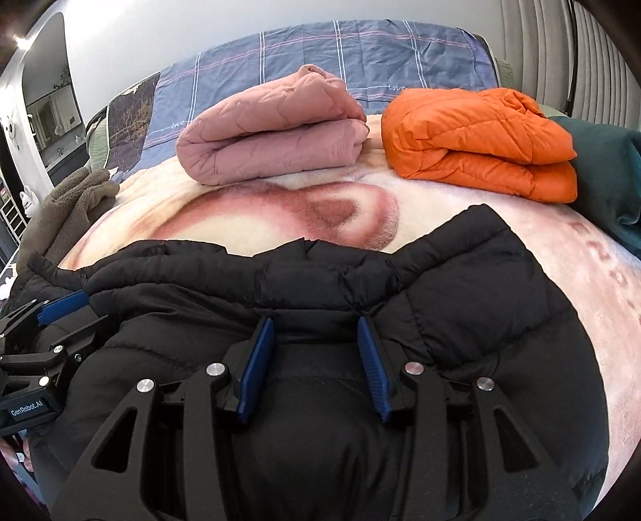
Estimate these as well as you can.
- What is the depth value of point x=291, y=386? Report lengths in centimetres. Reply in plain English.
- Seen from the camera, point x=291, y=386 lies at a depth of 8.9cm.
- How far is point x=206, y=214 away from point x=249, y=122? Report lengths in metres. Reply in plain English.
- The actual distance between point x=206, y=214 and point x=249, y=122 is close to 0.109m.
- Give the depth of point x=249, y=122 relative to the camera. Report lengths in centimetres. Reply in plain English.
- The estimated depth of point x=249, y=122 from the camera is 22.6cm.
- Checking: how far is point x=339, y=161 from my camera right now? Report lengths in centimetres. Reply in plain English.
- Seen from the camera, point x=339, y=161 lies at a depth of 24.1cm.
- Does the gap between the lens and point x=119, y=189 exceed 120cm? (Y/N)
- N
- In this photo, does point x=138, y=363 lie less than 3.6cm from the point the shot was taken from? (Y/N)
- N
